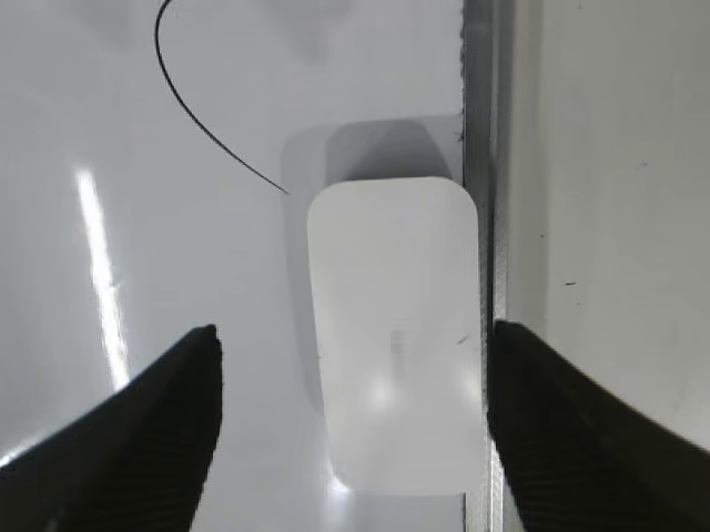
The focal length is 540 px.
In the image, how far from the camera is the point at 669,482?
6.5cm

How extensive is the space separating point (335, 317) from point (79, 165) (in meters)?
0.126

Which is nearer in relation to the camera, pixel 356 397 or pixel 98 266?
pixel 356 397

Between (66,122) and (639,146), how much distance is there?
227 millimetres

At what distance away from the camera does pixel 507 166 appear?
0.707ft

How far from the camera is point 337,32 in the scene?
0.202 meters

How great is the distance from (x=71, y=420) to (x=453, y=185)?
22.1 cm

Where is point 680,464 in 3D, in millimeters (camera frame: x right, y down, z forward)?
(41, 28, 69)

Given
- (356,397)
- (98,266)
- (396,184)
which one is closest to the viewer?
(396,184)

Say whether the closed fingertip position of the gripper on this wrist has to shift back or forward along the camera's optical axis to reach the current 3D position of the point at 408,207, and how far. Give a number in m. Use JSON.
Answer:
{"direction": "forward", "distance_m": 0.073}

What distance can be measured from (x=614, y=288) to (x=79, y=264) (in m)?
0.231

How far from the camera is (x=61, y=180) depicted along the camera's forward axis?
233mm

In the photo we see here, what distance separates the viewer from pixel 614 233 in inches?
8.64

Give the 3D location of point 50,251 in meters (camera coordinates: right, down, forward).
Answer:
(-0.136, 0.002, 0.244)

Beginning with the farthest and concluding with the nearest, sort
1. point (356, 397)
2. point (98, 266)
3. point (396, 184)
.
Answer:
point (98, 266) > point (356, 397) > point (396, 184)

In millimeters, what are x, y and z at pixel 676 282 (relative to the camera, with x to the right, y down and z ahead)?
(129, 15, 223)

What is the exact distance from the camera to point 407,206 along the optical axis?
0.637 feet

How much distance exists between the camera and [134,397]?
3.43 inches

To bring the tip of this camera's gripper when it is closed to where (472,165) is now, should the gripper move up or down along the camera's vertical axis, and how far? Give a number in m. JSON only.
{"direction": "up", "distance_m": 0.057}

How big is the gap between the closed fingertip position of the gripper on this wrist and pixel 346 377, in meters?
0.097

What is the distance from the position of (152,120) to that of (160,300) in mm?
80

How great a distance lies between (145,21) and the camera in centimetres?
20.8

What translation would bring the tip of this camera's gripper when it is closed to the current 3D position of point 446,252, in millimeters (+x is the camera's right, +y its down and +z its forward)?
(33, -23, 74)

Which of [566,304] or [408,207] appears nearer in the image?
[408,207]

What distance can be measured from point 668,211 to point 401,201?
10.8 centimetres

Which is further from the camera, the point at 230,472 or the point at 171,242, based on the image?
the point at 230,472

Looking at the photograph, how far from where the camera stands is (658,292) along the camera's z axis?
225mm
